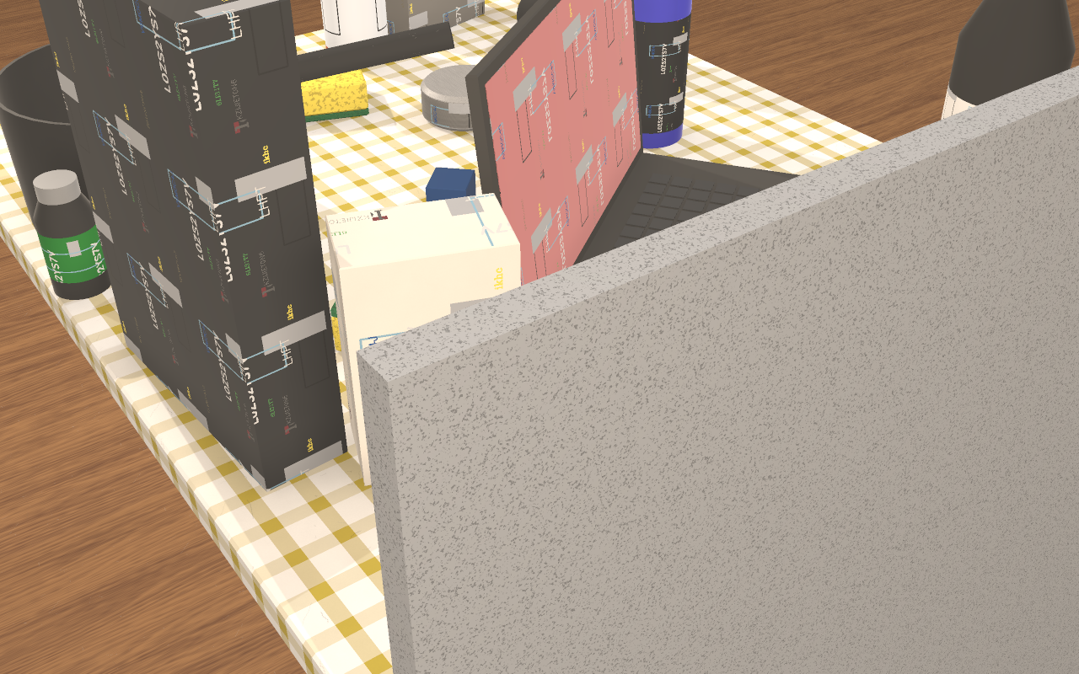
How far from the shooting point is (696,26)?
130.23 inches

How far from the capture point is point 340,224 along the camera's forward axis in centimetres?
66.7

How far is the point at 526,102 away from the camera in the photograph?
2.496ft

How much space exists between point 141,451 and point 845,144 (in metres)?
1.226

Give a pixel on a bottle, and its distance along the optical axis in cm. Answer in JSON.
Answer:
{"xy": [69, 237], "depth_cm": 85.8}

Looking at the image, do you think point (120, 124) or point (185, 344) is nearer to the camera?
point (120, 124)

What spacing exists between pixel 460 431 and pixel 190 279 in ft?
1.099

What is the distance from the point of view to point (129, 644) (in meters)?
1.531

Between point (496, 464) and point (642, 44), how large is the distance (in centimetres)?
69.8

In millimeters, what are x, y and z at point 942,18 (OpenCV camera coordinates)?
(1146, -906, 3356)

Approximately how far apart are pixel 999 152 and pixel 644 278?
20.5 centimetres

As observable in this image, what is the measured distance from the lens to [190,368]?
2.425ft

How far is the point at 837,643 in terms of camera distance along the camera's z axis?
670mm

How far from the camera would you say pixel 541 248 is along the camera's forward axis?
2.677 ft

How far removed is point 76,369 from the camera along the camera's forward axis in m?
2.015

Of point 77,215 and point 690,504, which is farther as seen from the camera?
point 77,215

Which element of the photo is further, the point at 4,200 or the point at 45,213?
the point at 4,200

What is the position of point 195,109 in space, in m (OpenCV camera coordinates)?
(-0.166, -0.110, 0.570)
